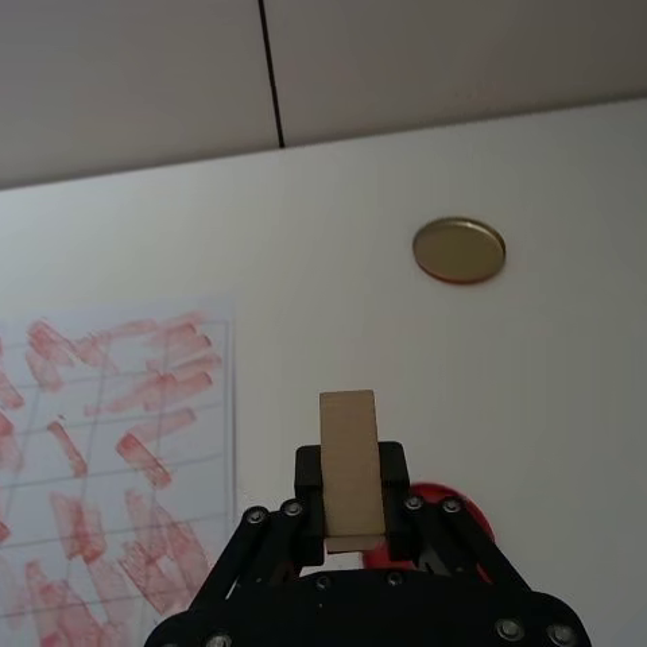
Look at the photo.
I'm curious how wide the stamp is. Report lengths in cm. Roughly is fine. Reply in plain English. 2cm
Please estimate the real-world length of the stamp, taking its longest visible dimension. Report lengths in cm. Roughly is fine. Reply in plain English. It's 5cm long.
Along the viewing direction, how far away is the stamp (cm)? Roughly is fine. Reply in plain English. Looks like 16cm.
